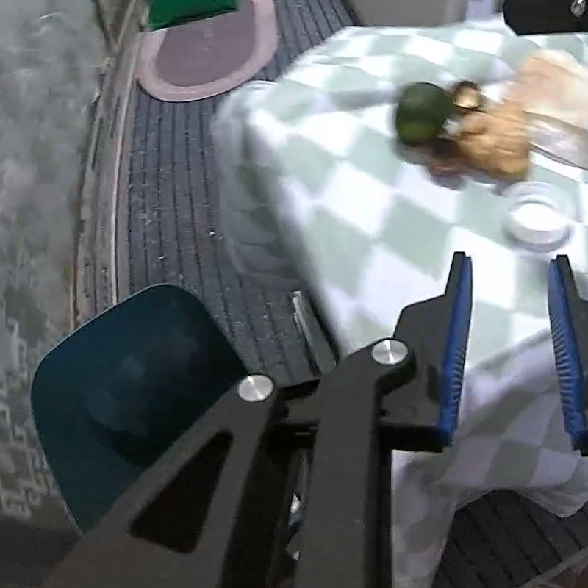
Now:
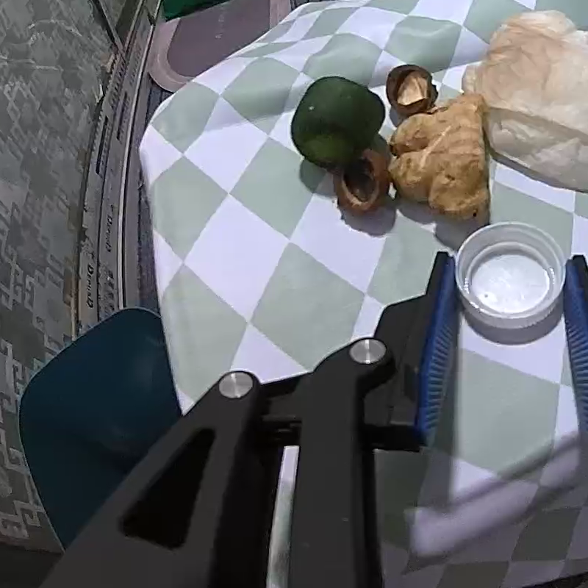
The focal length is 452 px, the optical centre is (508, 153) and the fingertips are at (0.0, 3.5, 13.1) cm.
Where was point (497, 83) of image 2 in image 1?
[527, 95]
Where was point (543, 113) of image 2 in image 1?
[559, 116]
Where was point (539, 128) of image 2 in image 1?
[556, 126]
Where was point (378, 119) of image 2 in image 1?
[452, 114]
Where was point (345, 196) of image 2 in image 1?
[432, 163]
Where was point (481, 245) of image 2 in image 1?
[522, 195]
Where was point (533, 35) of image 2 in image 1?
[550, 65]
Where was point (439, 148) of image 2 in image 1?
[499, 132]
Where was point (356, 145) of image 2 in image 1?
[435, 130]
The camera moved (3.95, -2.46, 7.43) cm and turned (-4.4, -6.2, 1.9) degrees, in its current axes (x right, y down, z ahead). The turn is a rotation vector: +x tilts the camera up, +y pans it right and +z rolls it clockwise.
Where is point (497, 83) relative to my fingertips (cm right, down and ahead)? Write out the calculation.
Match in image 1: (527, 95)
Lens distortion: small
Without the rotation = (527, 95) rotated by (4.4, 6.2, -1.9) degrees = (574, 57)
Parallax in x = 574 - 497 = 77 px
Pixels from centre = 574 - 508 = 66 px
Depth = (focal length * move right - pixels from centre * move ahead) / parallax = (452 * 3.95 - 66 * 7.43) / 77 = (1785.4 - 490.38) / 77 = 1295.02 / 77 = 16.8 cm
Right of the camera = (x - centre x) * depth / focal length = (497 - 508) * 16.8 / 452 = -0.4 cm
Down from the camera = (y - centre y) * depth / focal length = (83 - 153) * 16.8 / 452 = -2.6 cm
Offset = (right, down, depth) - fingertips = (-0.4, -2.6, 16.8) - (0.0, 3.5, 13.1) = (-0.4, -6.1, 3.7) cm
If I closed now, would that point be between the fingertips? no
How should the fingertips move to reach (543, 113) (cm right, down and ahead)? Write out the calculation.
Match in image 1: (559, 116)
Lens distortion: small
Without the rotation = (559, 116) rotated by (4.4, 6.2, -1.9) degrees = (608, 77)
Parallax in x = 608 - 543 = 65 px
Pixels from centre = 608 - 508 = 100 px
Depth = (focal length * move right - pixels from centre * move ahead) / parallax = (452 * 3.95 - 100 * 7.43) / 65 = (1785.4 - 743) / 65 = 1042.4 / 65 = 16.0 cm
Right of the camera = (x - centre x) * depth / focal length = (543 - 508) * 16.0 / 452 = 1.2 cm
Down from the camera = (y - centre y) * depth / focal length = (113 - 153) * 16.0 / 452 = -1.4 cm
Offset = (right, down, depth) - fingertips = (1.2, -1.4, 16.0) - (0.0, 3.5, 13.1) = (1.2, -4.9, 2.9) cm
If I closed now, would that point be between the fingertips? no
